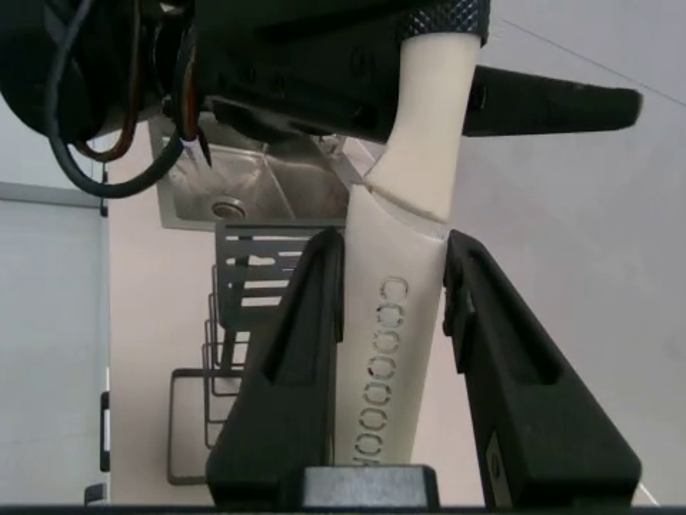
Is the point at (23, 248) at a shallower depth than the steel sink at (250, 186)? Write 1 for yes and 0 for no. 0
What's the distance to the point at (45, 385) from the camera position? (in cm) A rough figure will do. Around 116 cm.
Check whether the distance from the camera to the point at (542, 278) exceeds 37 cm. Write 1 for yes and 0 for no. 1
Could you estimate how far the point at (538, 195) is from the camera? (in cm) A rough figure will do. Around 73 cm.
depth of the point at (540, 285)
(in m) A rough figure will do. Around 0.72 m.
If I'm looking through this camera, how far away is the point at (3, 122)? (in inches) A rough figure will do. Around 57 in.
